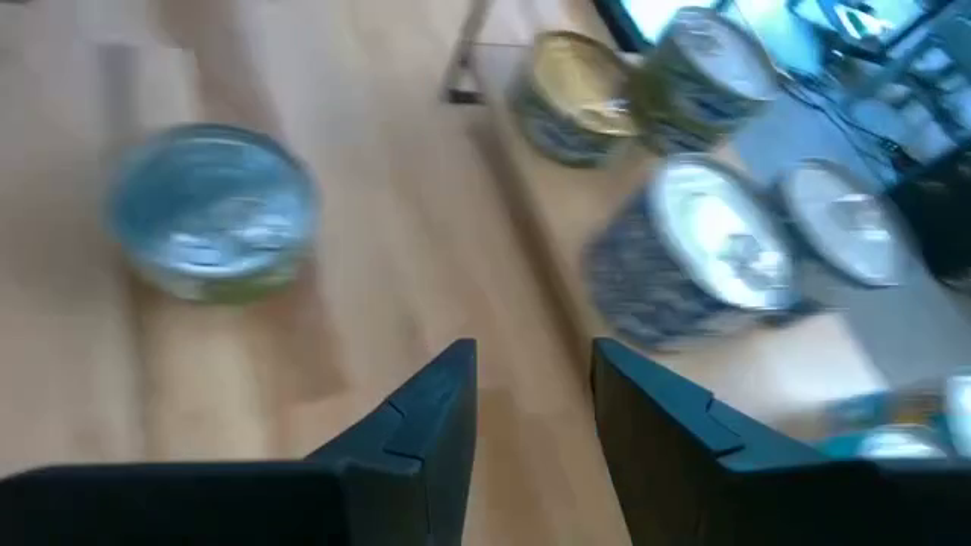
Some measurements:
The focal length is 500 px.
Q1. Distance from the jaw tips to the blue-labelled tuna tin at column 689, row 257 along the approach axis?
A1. Still 104 mm.

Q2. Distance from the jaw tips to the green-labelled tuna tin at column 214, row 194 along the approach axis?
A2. Still 130 mm.

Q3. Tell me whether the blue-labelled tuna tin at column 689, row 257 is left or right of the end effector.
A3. Right, that's it.

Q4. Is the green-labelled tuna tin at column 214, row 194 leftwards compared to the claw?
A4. yes

